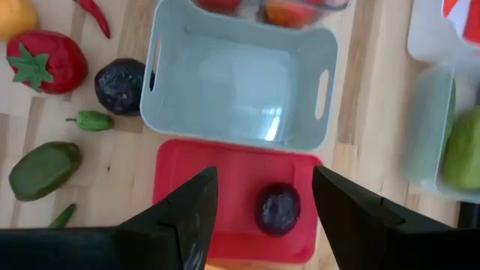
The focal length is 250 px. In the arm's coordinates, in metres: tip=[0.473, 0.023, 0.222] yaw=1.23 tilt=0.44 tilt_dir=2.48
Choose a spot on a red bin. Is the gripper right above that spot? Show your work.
Red bin: at (238, 177)
Going straight down, the gripper lands at: (227, 159)
Error right in the picture ~ 0.016 m
Error up in the picture ~ -0.024 m
Picture right, in the arm's axes = (cos(yaw), sin(yaw)) = (cos(1.23), sin(1.23)) = (0.334, 0.942)
Picture up, in the arm's axes = (-sin(yaw), cos(yaw)) = (-0.942, 0.334)
Move = error right * picture right + error up * picture up = 0.016 * (0.334, 0.942) + (-0.024) * (-0.942, 0.334) = (0.028, 0.007) m
Goal = tip + move = (0.473, 0.023) + (0.028, 0.007) = (0.501, 0.030) m
Length of the move = sqrt(0.028**2 + 0.007**2) = 0.029 m
Lined up (within 0.02 m)? 0.029 >= 0.02, so no
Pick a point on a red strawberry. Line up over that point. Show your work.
Red strawberry: at (41, 61)
Going straight down, the gripper lands at: (227, 159)
Error right in the picture ~ -0.190 m
Error up in the picture ~ 0.098 m
Picture right, in the arm's axes = (cos(yaw), sin(yaw)) = (cos(1.23), sin(1.23)) = (0.334, 0.942)
Picture up, in the arm's axes = (-sin(yaw), cos(yaw)) = (-0.942, 0.334)
Move = error right * picture right + error up * picture up = -0.190 * (0.334, 0.942) + 0.098 * (-0.942, 0.334) = (-0.156, -0.146) m
Goal = tip + move = (0.473, 0.023) + (-0.156, -0.146) = (0.317, -0.123) m
Length of the move = sqrt((-0.156)**2 + (-0.146)**2) = 0.214 m
Lined up to begin with (within 0.02 m)? 0.214 >= 0.02, so no
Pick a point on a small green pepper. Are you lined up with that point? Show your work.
Small green pepper: at (94, 119)
Going straight down, the gripper lands at: (227, 159)
Error right in the picture ~ -0.159 m
Error up in the picture ~ 0.047 m
Picture right, in the arm's axes = (cos(yaw), sin(yaw)) = (cos(1.23), sin(1.23)) = (0.334, 0.942)
Picture up, in the arm's axes = (-sin(yaw), cos(yaw)) = (-0.942, 0.334)
Move = error right * picture right + error up * picture up = -0.159 * (0.334, 0.942) + 0.047 * (-0.942, 0.334) = (-0.097, -0.134) m
Goal = tip + move = (0.473, 0.023) + (-0.097, -0.134) = (0.376, -0.111) m
Length of the move = sqrt((-0.097)**2 + (-0.134)**2) = 0.165 m
Lined up (within 0.02 m)? 0.165 >= 0.02, so no
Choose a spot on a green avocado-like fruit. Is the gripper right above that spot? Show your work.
Green avocado-like fruit: at (43, 169)
Going straight down, the gripper lands at: (227, 159)
Error right in the picture ~ -0.198 m
Error up in the picture ~ -0.009 m
Picture right, in the arm's axes = (cos(yaw), sin(yaw)) = (cos(1.23), sin(1.23)) = (0.334, 0.942)
Picture up, in the arm's axes = (-sin(yaw), cos(yaw)) = (-0.942, 0.334)
Move = error right * picture right + error up * picture up = -0.198 * (0.334, 0.942) + (-0.009) * (-0.942, 0.334) = (-0.058, -0.190) m
Goal = tip + move = (0.473, 0.023) + (-0.058, -0.190) = (0.415, -0.167) m
Length of the move = sqrt((-0.058)**2 + (-0.190)**2) = 0.199 m
Lined up (within 0.02 m)? 0.199 >= 0.02, so no
